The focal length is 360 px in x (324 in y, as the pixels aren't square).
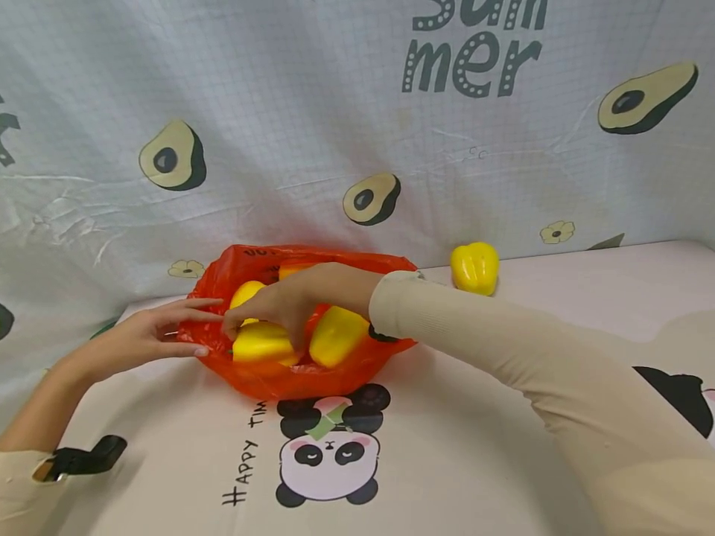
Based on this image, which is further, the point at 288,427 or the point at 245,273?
the point at 245,273

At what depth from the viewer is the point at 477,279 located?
0.517 metres

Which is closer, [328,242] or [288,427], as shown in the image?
[288,427]

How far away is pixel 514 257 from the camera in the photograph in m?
0.596

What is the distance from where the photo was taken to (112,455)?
36.8 cm

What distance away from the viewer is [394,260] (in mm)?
452

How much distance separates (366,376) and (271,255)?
25.3cm

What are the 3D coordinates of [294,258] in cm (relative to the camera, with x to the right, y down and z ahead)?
(-9.6, -1.6, 55.1)

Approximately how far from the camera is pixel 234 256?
1.630 feet

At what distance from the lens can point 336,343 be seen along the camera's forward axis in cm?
45.2

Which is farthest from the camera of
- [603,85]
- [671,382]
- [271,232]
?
[271,232]

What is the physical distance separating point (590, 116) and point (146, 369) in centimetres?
70.8

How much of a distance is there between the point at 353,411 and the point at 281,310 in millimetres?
161

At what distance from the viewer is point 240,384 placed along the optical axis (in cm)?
43.2

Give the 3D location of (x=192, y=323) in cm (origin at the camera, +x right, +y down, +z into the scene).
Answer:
(-20.7, 7.8, 45.4)

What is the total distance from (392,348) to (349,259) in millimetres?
145

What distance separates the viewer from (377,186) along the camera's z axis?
513 millimetres

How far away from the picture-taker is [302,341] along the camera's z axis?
44.4cm

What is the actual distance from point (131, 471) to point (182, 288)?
1.030 ft

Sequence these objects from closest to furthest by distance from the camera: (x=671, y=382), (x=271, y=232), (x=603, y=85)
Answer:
(x=671, y=382), (x=603, y=85), (x=271, y=232)

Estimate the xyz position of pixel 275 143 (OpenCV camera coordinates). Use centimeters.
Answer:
(-10.6, -17.9, 46.5)

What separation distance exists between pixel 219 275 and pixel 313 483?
306 millimetres

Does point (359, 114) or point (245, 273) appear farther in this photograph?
point (245, 273)
